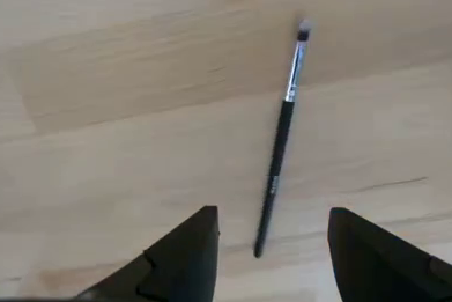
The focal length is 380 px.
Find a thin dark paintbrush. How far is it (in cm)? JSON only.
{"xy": [279, 140], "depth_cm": 20.8}
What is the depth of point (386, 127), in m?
0.207
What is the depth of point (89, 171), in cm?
22.0
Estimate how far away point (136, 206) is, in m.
0.230
